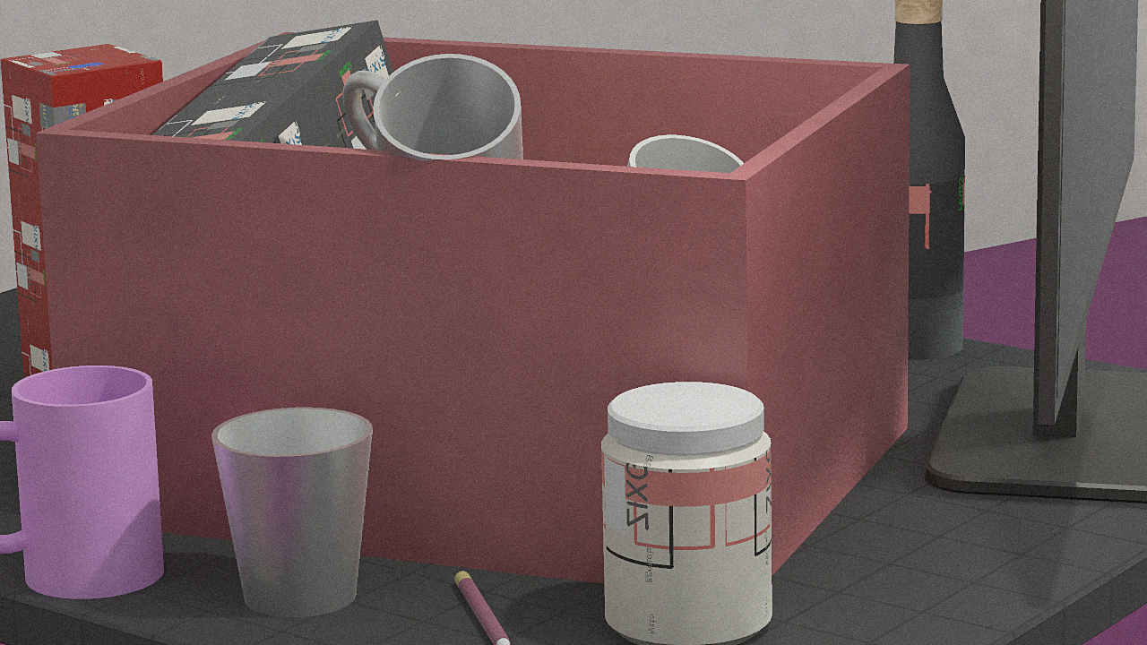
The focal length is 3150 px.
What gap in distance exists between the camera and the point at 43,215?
1.700 meters

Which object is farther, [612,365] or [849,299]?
[849,299]

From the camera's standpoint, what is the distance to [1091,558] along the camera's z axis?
5.427 feet

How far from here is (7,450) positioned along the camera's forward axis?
73.74 inches

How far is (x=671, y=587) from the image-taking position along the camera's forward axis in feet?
5.008

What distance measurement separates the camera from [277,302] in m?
1.661

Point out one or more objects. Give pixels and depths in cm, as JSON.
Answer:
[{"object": "cup", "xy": [296, 505], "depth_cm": 157.3}]

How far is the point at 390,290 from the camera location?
1635 millimetres

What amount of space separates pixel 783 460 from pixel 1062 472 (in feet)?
0.657

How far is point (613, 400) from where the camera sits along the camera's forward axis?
155.0 cm

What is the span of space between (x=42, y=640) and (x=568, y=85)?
48.1 cm

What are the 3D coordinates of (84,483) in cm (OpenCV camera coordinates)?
(-25.0, 8.2, 161.3)

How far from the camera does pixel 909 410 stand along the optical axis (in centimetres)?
190.8

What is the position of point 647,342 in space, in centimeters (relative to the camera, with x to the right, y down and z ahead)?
(3.7, 1.0, 158.9)

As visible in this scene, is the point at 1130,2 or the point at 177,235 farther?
the point at 1130,2

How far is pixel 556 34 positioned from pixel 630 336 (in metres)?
3.704

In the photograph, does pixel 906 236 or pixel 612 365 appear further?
pixel 906 236

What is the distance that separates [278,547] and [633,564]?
185 millimetres
